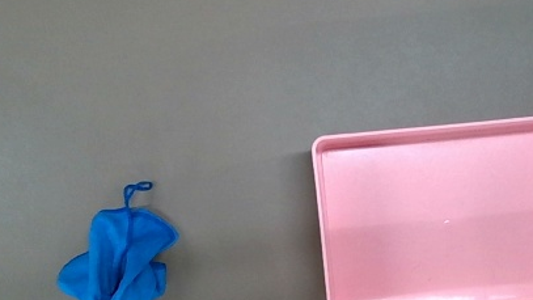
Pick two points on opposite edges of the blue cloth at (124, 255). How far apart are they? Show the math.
Actual size ≈ 11.7 cm
Edges: (92, 222), (161, 293)
Size in the image = √((161 − 92)² + (293 − 222)²) = 99 px
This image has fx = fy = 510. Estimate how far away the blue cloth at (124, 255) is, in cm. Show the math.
Distance = focal length × actual size ÷ size in the image = 510 × 11.7 ÷ 99 = 60.3 cm
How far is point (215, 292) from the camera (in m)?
0.64
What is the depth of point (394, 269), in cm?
63.6
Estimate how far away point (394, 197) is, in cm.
62.6
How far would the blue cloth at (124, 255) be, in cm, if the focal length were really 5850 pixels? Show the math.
Distance = focal length × actual size ÷ size in the image = 5850 × 11.7 ÷ 99 = 691.4 cm
